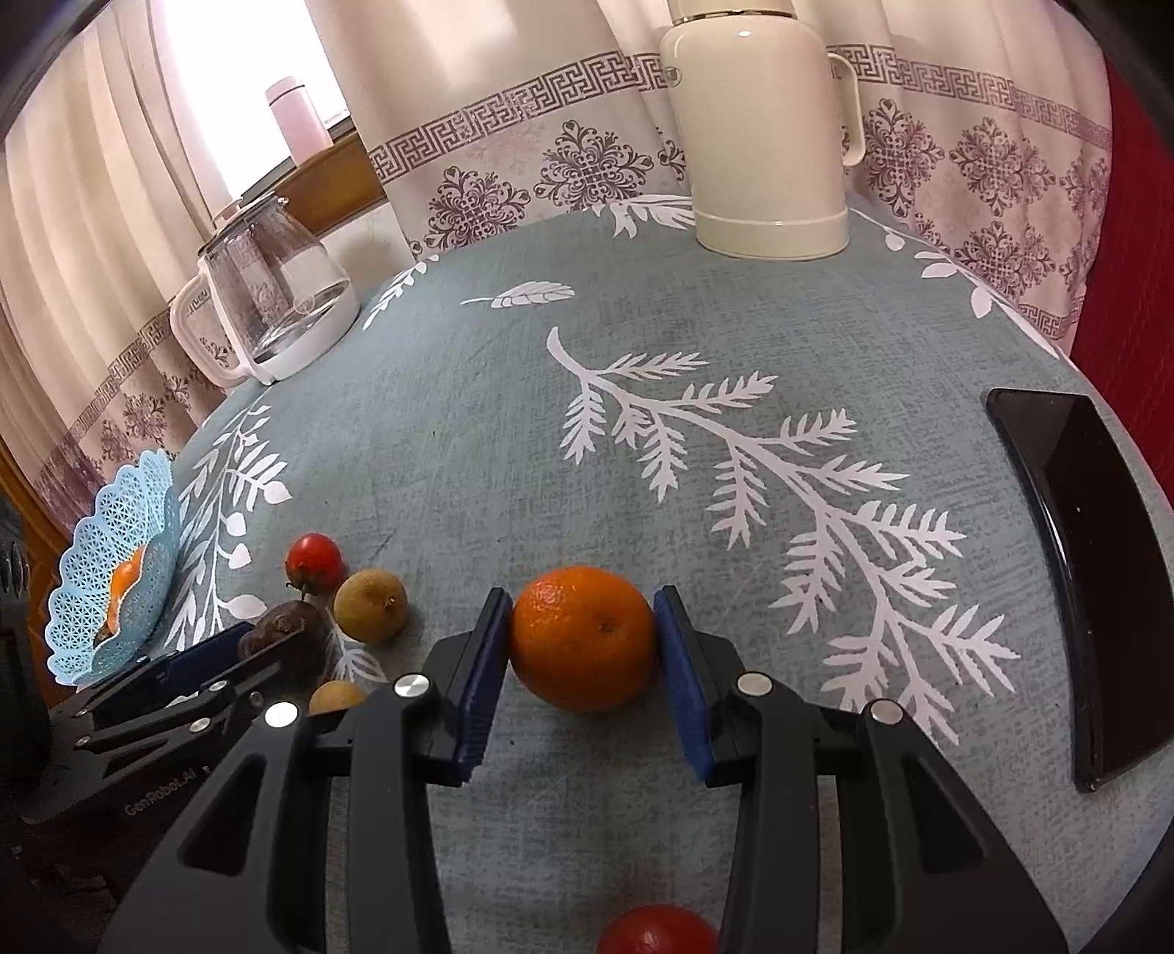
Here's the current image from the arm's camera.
Query: If a robot used the orange at (585, 627)'s position as its estimate of where the small brown fruit at (373, 601) is, which way would that estimate be off in the image, left or right?
Result: Right.
Query: If the picture were rotated 90 degrees clockwise, would the orange at (585, 627) appear above or below the red tomato at (315, 568)?
Result: Below.
Query: Rebuilding this photo as paper cutout layers, should the orange at (585, 627) be placed behind the red tomato at (315, 568)?
Result: No.
